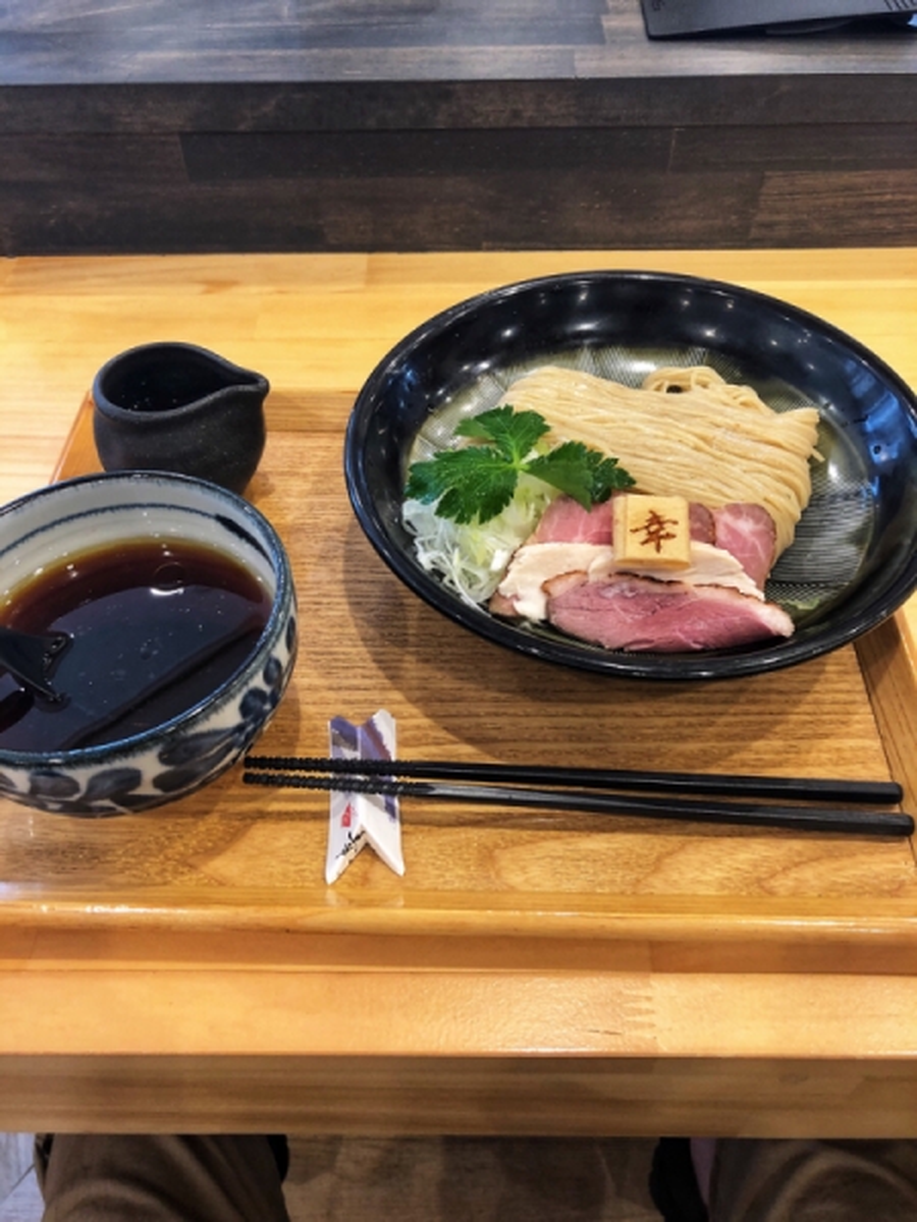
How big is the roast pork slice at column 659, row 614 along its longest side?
That's around 8.9cm.
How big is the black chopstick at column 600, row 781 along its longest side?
That's around 22.2cm.
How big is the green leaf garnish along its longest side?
That's around 8.1cm.
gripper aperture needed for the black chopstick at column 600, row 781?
Approximately 0.6cm.
